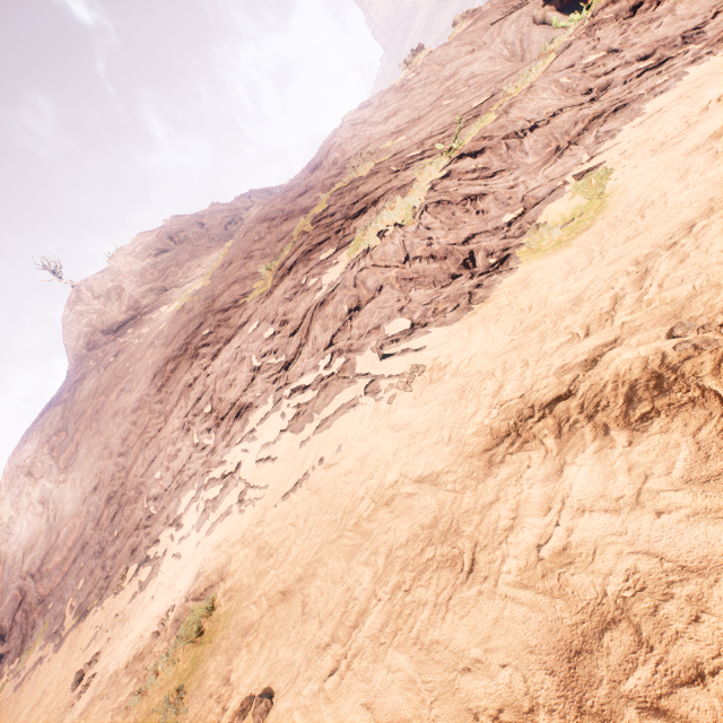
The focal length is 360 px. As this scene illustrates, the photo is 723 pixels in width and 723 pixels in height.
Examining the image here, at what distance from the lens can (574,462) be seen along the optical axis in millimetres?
1835

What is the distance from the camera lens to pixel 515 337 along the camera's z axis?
3854 millimetres

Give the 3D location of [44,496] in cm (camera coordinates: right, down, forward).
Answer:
(-1661, 708, 1895)

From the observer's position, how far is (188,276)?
2844 cm

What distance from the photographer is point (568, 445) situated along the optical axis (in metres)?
2.00

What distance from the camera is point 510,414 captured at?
2.69 metres

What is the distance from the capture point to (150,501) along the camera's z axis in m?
10.8

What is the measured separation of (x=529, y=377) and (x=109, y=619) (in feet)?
36.5

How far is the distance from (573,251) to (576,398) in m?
2.99

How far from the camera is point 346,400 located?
5574 millimetres

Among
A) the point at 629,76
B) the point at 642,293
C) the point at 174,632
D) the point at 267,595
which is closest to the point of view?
the point at 642,293

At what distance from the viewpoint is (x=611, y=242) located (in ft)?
12.7

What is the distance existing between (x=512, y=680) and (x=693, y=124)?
616 cm

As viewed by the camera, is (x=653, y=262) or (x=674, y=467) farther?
(x=653, y=262)

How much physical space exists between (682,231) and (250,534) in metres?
5.87

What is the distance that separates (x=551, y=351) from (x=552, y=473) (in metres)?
1.36

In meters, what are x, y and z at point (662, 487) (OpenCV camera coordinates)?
(1.17, 0.49, 1.40)

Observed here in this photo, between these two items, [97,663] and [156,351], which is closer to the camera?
[97,663]

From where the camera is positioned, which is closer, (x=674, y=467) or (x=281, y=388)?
(x=674, y=467)

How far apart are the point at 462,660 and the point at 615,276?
3208mm

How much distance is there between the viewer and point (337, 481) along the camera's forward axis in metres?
4.29

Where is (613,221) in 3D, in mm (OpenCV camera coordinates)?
(2952, -1631, 4227)

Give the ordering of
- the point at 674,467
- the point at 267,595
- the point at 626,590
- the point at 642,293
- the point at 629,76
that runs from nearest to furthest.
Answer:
the point at 626,590
the point at 674,467
the point at 642,293
the point at 267,595
the point at 629,76
